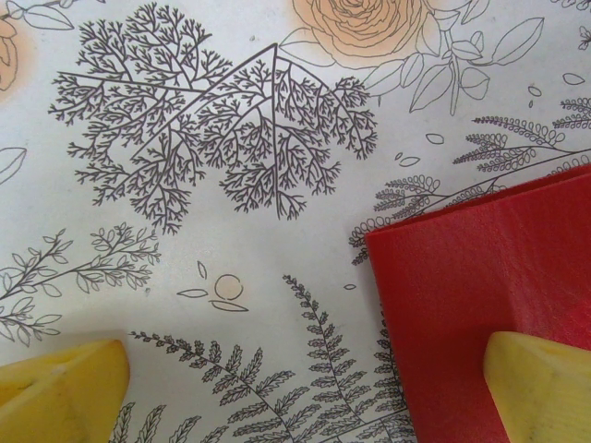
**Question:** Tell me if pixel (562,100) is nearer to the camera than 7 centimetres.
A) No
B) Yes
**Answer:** A

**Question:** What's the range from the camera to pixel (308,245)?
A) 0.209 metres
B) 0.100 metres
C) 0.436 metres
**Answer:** B

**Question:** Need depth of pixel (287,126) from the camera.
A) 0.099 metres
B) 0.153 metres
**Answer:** A

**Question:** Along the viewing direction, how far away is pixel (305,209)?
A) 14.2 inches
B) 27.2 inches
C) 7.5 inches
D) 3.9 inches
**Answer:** D

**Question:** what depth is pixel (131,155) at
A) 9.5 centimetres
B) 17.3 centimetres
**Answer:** A

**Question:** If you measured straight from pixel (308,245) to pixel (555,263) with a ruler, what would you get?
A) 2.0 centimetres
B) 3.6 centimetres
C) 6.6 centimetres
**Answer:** C

